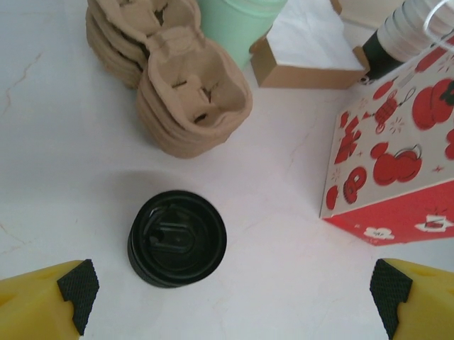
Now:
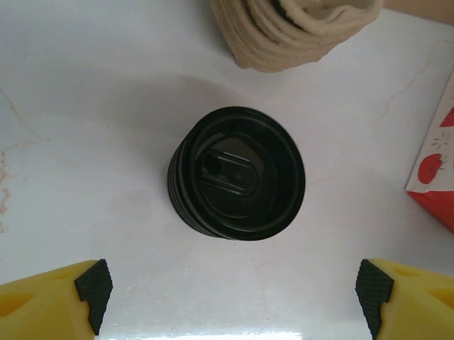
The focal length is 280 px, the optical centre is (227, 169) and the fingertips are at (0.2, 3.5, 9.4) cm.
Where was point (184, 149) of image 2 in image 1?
[134, 230]
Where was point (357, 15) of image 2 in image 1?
[234, 116]
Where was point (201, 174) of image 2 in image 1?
[150, 244]
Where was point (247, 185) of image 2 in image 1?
[185, 244]
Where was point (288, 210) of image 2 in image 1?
[216, 254]
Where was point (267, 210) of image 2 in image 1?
[204, 258]
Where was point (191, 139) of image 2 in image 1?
[138, 221]
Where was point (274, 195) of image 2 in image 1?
[208, 246]
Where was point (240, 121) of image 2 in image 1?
[173, 200]
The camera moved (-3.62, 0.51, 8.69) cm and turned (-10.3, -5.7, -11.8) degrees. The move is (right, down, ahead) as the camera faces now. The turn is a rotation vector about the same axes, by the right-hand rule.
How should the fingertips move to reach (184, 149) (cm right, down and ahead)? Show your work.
Match in image 1: (134, 230)
Lens distortion: small
With the camera's turn undone = (134, 230) rotated by (10.3, 5.7, 11.8) degrees = (160, 162)
Parallax in x = 160 - 184 = -24 px
Pixels from centre = 160 - 227 = -67 px
Depth = (focal length · move right - pixels from centre · move ahead) / parallax = (280 · (-3.62) - (-67) · 8.69) / (-24) = (-1013.6 - (-582.23)) / (-24) = -431.37 / (-24) = 18.0 cm
Right of the camera = (x - centre x) · depth / focal length = (184 - 227) · 18.0 / 280 = -2.8 cm
Down from the camera = (y - centre y) · depth / focal length = (149 - 169) · 18.0 / 280 = -1.3 cm
From the fingertips = (right, down, depth) - fingertips = (-2.8, -1.3, 18.0) - (0.2, 3.5, 9.4) = (-3.0, -4.8, 8.6) cm
Would the fingertips close on that exact spot? no
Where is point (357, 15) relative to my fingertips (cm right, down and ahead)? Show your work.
Match in image 1: (234, 116)
Lens distortion: small
With the camera's turn undone = (234, 116) rotated by (10.3, 5.7, 11.8) degrees = (280, 67)
Parallax in x = 280 - 357 = -77 px
Pixels from centre = 280 - 227 = 53 px
Depth = (focal length · move right - pixels from centre · move ahead) / parallax = (280 · (-3.62) - 53 · 8.69) / (-77) = (-1013.6 - 460.57) / (-77) = -1474.17 / (-77) = 19.1 cm
Right of the camera ≈ 9.0 cm
Down from the camera ≈ -10.7 cm
From the fingertips = (right, down, depth) - fingertips = (9.0, -10.7, 19.1) - (0.2, 3.5, 9.4) = (8.8, -14.2, 9.7) cm
Would the fingertips close on that exact spot? no
